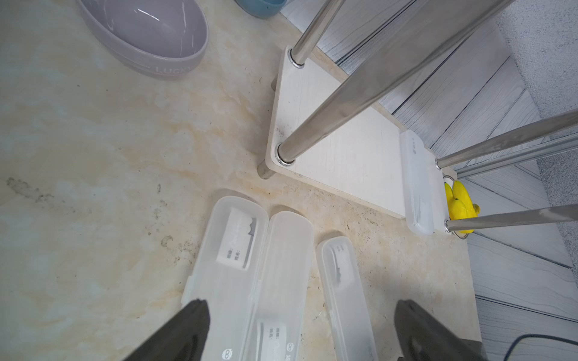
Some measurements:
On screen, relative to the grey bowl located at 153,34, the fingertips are lower.
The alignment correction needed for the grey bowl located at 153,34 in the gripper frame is 17.3 cm to the left and 13.6 cm up.
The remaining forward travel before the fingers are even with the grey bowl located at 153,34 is 23.7 cm.
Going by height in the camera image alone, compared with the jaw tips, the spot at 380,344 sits lower.
